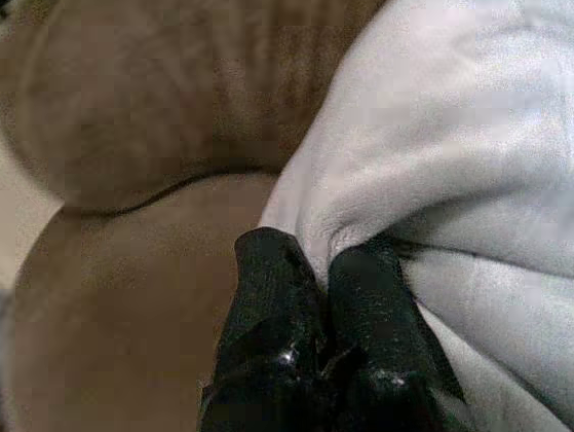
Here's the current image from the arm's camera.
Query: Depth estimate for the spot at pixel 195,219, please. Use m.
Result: 0.593 meters
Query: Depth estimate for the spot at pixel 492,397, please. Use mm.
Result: 72 millimeters
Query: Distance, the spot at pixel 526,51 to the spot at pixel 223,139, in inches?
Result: 20.2 inches
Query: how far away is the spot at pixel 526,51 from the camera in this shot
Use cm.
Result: 8.6 centimeters
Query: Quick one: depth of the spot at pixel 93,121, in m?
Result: 0.492 meters
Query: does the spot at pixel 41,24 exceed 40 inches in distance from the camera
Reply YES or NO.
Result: NO
